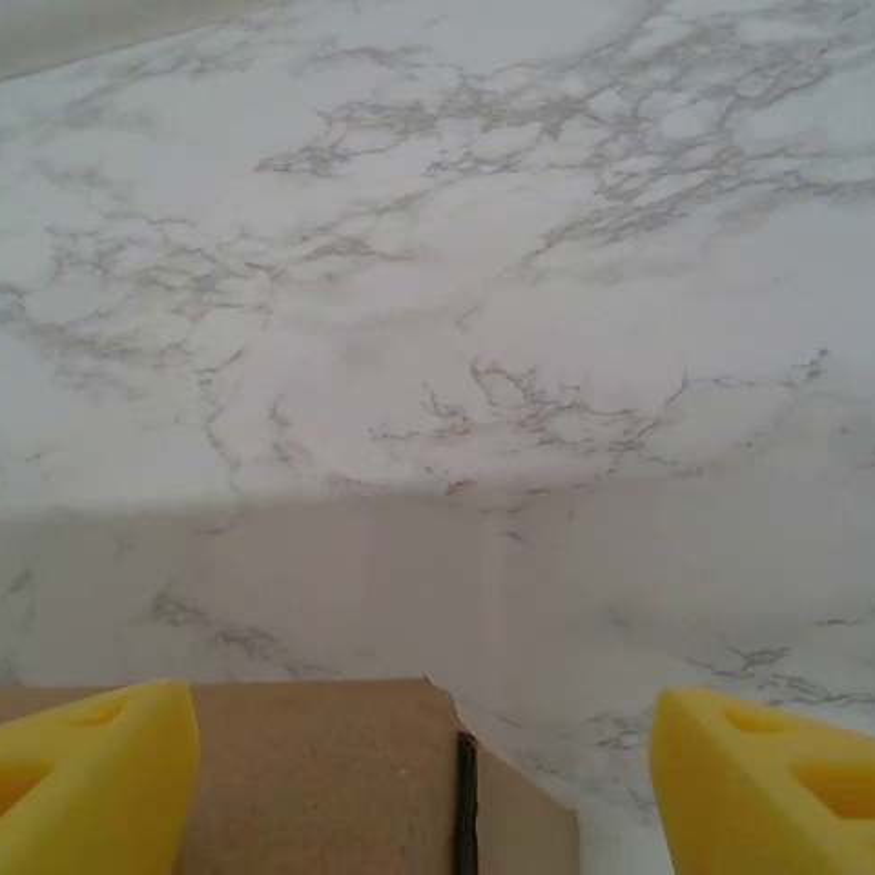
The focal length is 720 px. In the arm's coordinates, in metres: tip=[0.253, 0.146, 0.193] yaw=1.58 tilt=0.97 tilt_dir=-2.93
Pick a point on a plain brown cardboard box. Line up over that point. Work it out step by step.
Plain brown cardboard box: pixel (323, 775)
Spot straight below the gripper: (573, 795)
Offset right in the image ~ -0.022 m
Offset up in the image ~ -0.005 m, after correcting for the viewing angle (in raw pixels, the point is above the landing spot)
Image right, in the arm's axes = (cos(yaw), sin(yaw)) = (cos(1.58), sin(1.58)) = (-0.009, 1.000)
Image up, in the arm's axes = (-sin(yaw), cos(yaw)) = (-1.000, -0.009)
Move = offset right * image right + offset up * image up = -0.022 * (-0.009, 1.000) + (-0.005) * (-1.000, -0.009) = (0.005, -0.022) m
Target = tip + move = (0.253, 0.146) + (0.005, -0.022) = (0.258, 0.124) m
Length of the move = sqrt(0.005**2 + (-0.022)**2) = 0.023 m
Lined up to begin with (within 0.02 m)? 0.023 >= 0.02, so no
